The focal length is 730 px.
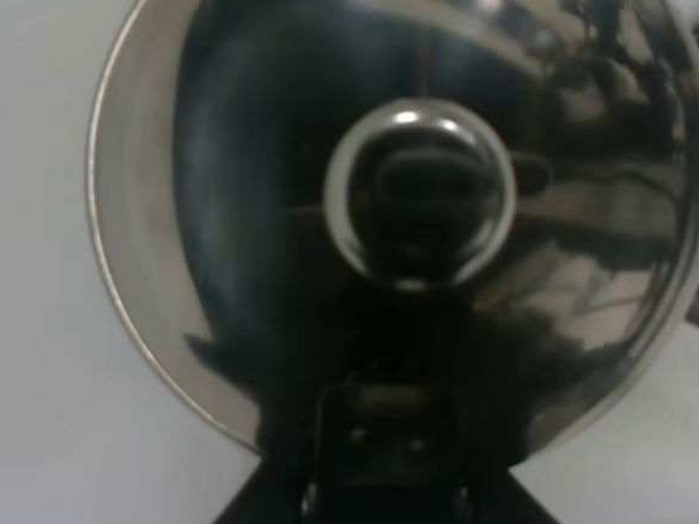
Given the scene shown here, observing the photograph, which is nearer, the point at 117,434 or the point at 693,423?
the point at 693,423

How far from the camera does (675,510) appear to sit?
0.239 meters

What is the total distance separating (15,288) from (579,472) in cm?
22.5

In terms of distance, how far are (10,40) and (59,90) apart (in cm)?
2.7

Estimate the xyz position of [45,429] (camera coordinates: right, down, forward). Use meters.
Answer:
(-0.122, 0.067, 0.297)

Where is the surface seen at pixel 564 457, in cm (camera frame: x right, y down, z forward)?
(7.6, 6.9, 26.0)

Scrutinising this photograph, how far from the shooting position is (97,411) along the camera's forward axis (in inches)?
12.01

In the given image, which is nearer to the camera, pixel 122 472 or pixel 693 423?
pixel 693 423

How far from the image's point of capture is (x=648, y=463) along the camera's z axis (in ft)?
0.797

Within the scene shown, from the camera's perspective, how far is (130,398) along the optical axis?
30.8cm

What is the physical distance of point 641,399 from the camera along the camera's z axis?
9.54 inches

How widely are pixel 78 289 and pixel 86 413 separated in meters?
0.051

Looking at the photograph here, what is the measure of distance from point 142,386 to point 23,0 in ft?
0.532

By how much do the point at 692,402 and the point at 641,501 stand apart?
39 mm

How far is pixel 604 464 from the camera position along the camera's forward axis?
25.2 cm

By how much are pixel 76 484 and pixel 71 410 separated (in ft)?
0.102

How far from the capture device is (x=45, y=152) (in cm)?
29.3

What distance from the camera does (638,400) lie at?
243 millimetres

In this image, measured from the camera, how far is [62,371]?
0.981 ft

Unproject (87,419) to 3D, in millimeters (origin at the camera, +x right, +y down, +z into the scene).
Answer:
(-108, 65, 304)
